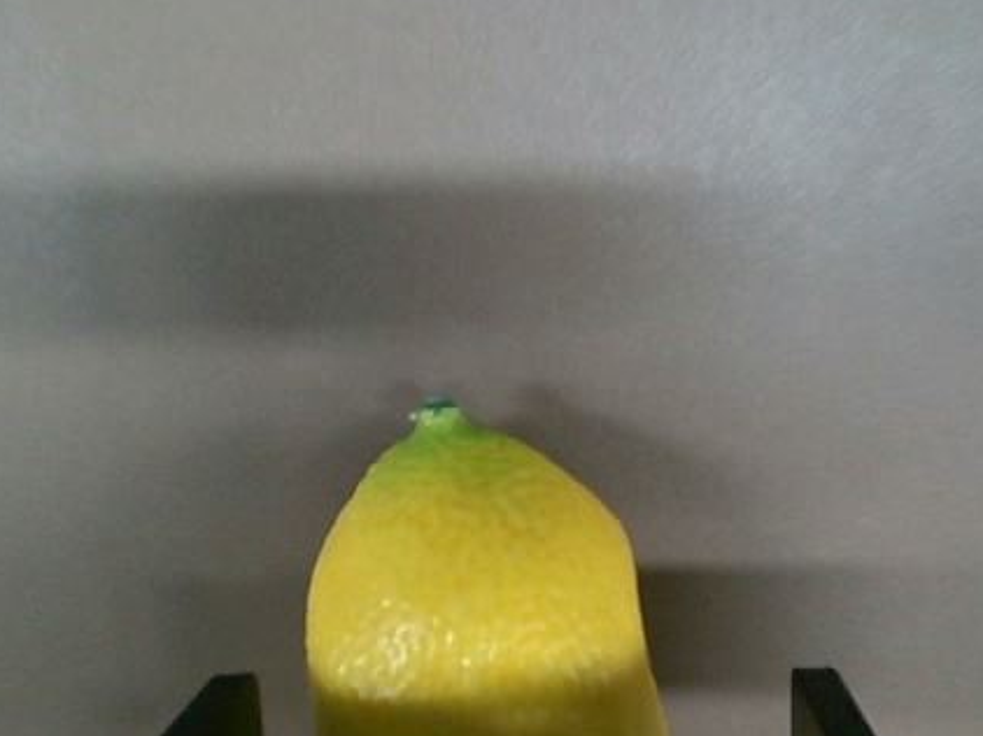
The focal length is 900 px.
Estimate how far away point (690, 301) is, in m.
0.176
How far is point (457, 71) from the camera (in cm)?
16.8
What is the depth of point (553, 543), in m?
0.146
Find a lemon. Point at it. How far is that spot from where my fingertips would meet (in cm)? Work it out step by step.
Where the fingertips would meet: at (528, 683), depth ≈ 16.4 cm
Lemon: at (485, 702), depth ≈ 13.3 cm
Ahead = object depth - fingertip depth = 13.3 - 16.4 = -3.1 cm
Right of the fingertips ≈ -0.4 cm
Down from the fingertips ≈ -0.8 cm
Straight-line distance = sqrt(ahead^2 + right^2 + down^2) = sqrt((-3.1)^2 + (-0.4)^2 + (-0.8)^2) = 3.2 cm
